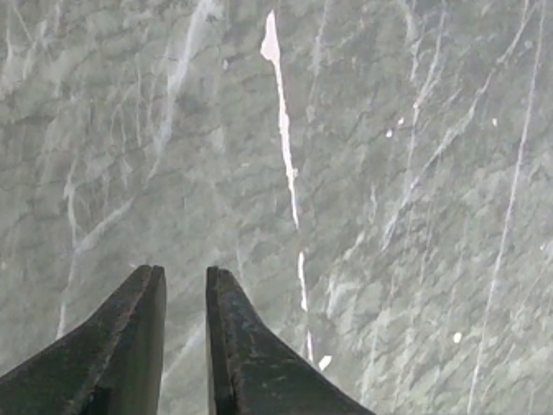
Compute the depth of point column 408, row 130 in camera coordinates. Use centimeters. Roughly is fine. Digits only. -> 38
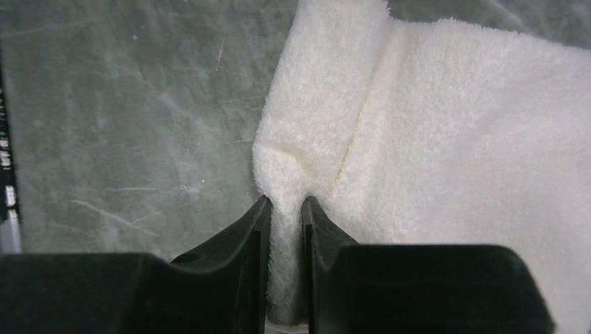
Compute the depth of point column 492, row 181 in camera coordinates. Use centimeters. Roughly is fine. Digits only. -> 14
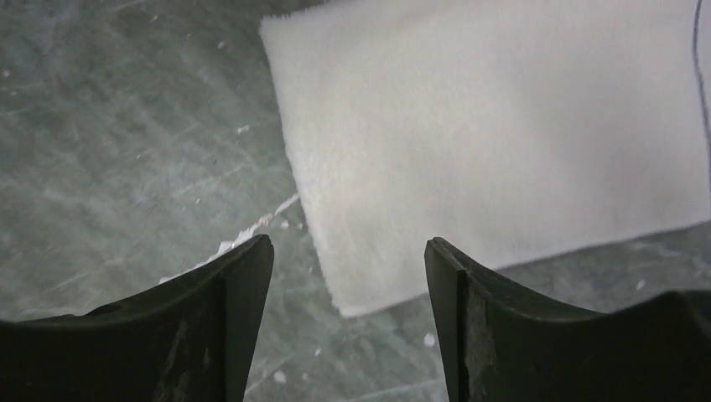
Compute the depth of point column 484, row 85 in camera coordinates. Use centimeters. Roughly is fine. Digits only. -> 19
